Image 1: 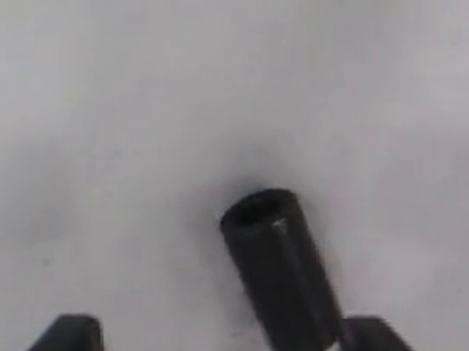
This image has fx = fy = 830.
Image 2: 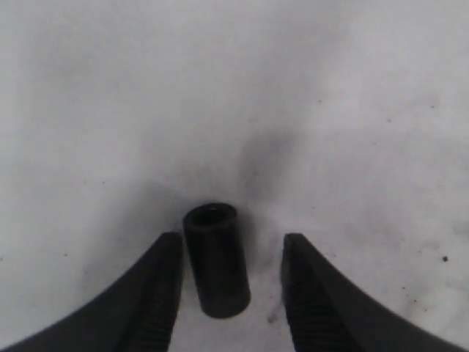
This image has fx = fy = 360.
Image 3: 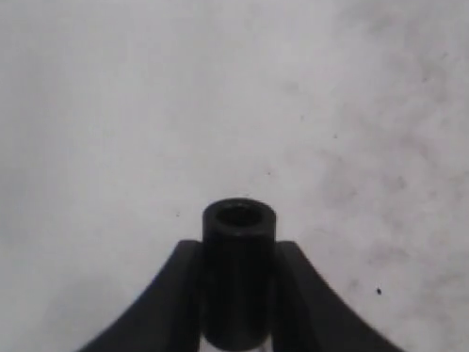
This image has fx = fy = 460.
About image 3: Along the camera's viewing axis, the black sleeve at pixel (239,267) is 0.106 meters out.
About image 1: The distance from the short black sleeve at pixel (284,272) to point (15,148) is 0.065 meters.
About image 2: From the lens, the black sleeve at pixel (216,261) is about 0.111 meters away.
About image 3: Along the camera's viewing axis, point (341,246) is 0.179 meters out.
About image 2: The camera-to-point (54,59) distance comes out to 0.106 meters.
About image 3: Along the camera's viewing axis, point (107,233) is 0.167 meters out.
